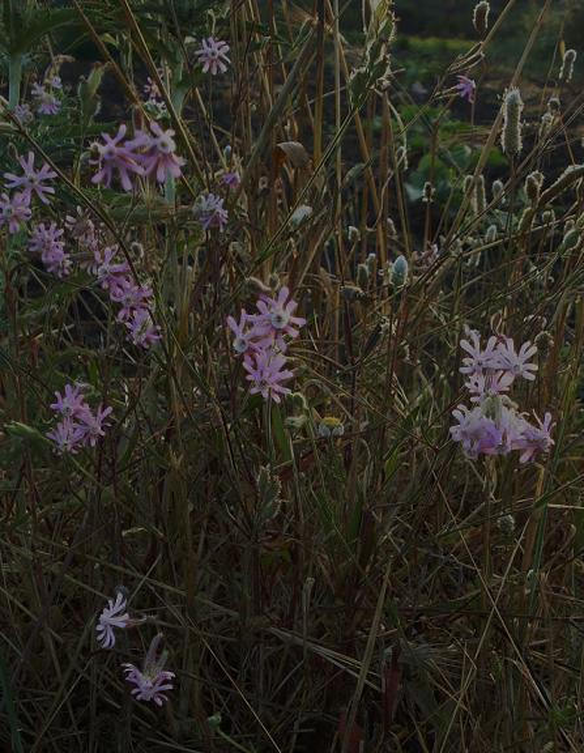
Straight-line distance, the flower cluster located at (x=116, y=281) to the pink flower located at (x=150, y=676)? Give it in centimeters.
About 16.2 centimeters, straight-line.
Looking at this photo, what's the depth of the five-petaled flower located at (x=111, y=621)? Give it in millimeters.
It's 668 millimeters away.
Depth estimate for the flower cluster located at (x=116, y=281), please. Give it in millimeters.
Somewhere near 721 millimeters.
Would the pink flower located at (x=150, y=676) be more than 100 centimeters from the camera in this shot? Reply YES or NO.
NO
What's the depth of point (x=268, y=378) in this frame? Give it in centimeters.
Estimated at 67.7 centimeters.
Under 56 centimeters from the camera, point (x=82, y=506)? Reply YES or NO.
NO
